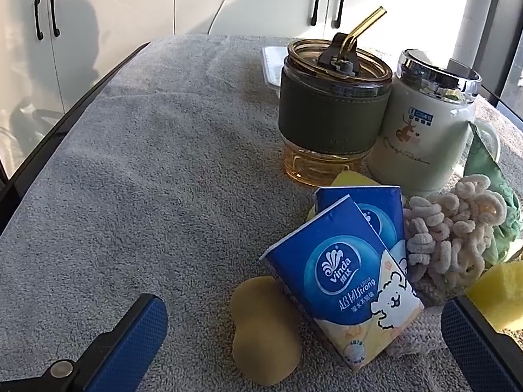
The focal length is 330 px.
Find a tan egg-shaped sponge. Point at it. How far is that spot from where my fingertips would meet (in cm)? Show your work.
Where the fingertips would meet: pixel (301, 290), depth ~ 13.1 cm
Tan egg-shaped sponge: pixel (263, 339), depth ~ 15.0 cm
Forward = object depth - fingertip depth = 15.0 - 13.1 = 1.9 cm
Right of the fingertips ~ -1.8 cm
Down from the fingertips ~ 3.1 cm
Straight-line distance = sqrt(forward**2 + right**2 + down**2) = sqrt(1.9**2 + (-1.8)**2 + 3.1**2) = 4.1 cm
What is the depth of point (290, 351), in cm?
15.1
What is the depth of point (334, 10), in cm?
73.7
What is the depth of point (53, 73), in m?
0.719
